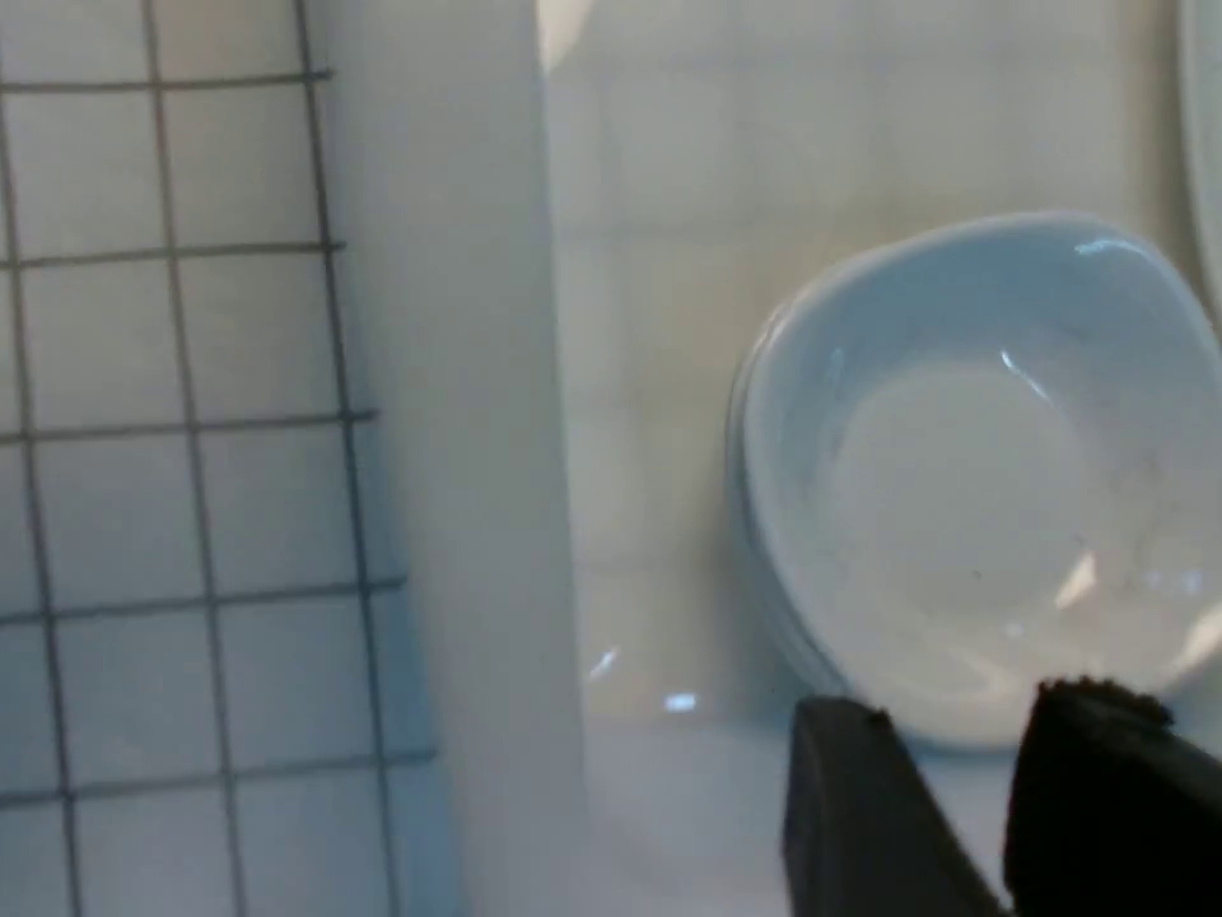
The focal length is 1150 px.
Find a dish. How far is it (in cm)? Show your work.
Pixel: (1015, 504)
Endpoints: (922, 236), (1067, 674)
Span in pixels = sqrt((1067 - 922)^2 + (674 - 236)^2) = 461 px
True span ≈ 10.4 cm
Depth = focal length * true span / span in pixels = 1150 * 10.4 / 461 = 25.9 cm
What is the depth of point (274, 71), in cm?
28.4
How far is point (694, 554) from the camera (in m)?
0.29
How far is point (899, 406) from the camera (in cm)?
27.4
